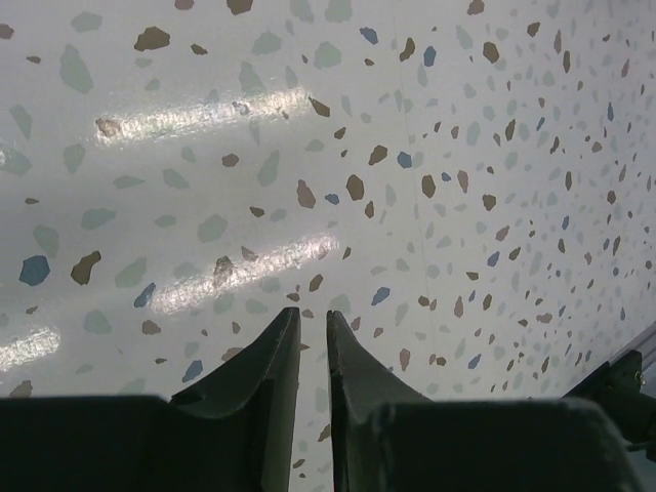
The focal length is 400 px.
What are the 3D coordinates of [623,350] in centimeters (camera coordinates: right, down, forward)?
(41.3, 14.4, 56.4)

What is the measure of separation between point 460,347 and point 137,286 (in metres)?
0.286

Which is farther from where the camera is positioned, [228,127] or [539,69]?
[539,69]

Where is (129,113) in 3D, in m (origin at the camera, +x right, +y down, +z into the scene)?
(-0.108, -0.072, 0.209)

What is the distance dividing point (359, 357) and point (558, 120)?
406 mm

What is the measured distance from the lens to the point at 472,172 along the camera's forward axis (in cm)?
34.8

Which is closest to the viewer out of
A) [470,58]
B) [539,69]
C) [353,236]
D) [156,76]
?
[156,76]

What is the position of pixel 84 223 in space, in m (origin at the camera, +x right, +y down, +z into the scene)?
(-0.131, -0.013, 0.207)

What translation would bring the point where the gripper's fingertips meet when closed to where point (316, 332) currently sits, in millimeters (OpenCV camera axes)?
(-5, 36, 143)

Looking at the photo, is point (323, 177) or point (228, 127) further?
point (323, 177)

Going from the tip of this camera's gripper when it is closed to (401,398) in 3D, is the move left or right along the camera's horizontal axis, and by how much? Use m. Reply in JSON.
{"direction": "right", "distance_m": 0.020}

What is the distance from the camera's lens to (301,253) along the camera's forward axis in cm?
27.5

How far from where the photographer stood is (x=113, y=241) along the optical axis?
0.215 m

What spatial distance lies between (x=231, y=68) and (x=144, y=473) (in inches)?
9.38

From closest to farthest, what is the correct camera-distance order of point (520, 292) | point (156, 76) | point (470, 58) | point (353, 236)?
point (156, 76) → point (353, 236) → point (470, 58) → point (520, 292)

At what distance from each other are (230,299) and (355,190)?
0.380 feet

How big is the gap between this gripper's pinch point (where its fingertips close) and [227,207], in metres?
0.122

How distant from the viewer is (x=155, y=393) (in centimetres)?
23.9

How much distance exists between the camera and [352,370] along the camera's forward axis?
0.087 metres

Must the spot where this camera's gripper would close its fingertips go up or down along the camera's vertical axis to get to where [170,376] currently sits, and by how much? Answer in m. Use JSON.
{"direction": "down", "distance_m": 0.053}

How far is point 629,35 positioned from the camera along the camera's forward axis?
44.0 cm

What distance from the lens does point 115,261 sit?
217 millimetres

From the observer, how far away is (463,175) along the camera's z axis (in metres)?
0.344

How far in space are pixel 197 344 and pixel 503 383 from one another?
33.1cm

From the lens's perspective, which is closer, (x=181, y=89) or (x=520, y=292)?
(x=181, y=89)

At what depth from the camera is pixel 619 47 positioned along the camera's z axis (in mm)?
435

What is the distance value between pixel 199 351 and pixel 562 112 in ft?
1.327
